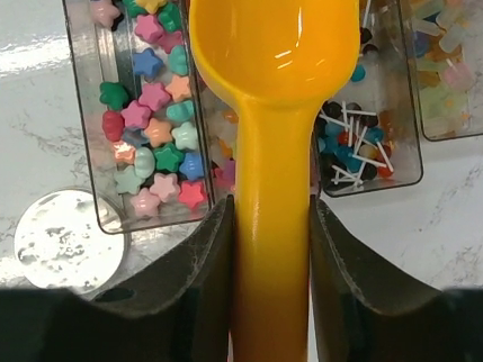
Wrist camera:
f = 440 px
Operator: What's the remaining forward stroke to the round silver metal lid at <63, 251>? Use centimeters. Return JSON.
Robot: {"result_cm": 9}
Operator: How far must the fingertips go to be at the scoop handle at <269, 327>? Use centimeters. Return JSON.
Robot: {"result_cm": 4}
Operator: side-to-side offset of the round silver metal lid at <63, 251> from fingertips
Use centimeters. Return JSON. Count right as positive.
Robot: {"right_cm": -17}
